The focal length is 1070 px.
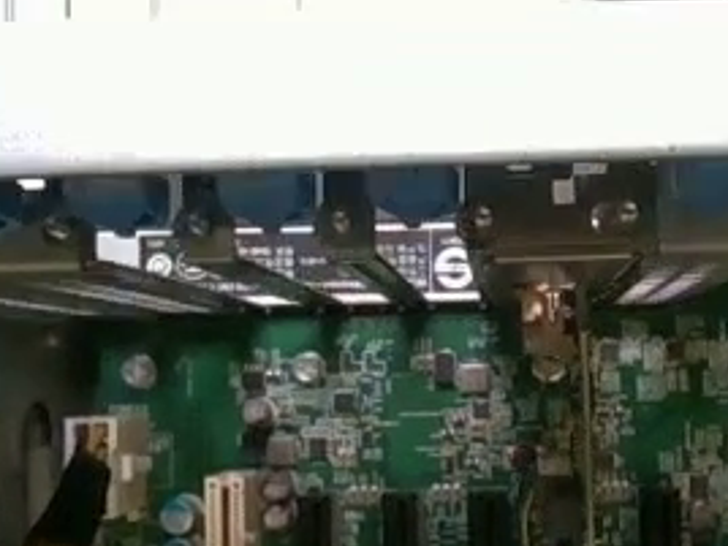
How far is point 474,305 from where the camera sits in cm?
26.1

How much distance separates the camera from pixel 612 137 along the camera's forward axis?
110 mm

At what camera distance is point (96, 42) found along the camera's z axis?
0.385ft

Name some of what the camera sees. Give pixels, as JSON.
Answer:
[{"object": "gpu", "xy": [585, 487]}]

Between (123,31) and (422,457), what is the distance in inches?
6.43

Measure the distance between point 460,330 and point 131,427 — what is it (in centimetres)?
8.1

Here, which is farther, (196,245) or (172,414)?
(172,414)

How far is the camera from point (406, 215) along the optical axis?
0.479 ft

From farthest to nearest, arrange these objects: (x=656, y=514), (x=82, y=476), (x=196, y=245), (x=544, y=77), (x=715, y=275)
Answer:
(x=656, y=514), (x=82, y=476), (x=715, y=275), (x=196, y=245), (x=544, y=77)

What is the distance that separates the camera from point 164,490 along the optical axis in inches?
10.48

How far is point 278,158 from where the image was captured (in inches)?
4.53

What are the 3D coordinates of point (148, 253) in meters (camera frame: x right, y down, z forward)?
(-0.033, -0.003, 0.173)

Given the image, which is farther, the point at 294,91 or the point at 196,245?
the point at 196,245

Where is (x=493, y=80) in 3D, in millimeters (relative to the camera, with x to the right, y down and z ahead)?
(14, -20, 112)

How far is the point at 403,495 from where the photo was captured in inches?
9.97

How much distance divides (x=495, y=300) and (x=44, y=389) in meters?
0.11

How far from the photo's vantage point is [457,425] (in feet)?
0.85
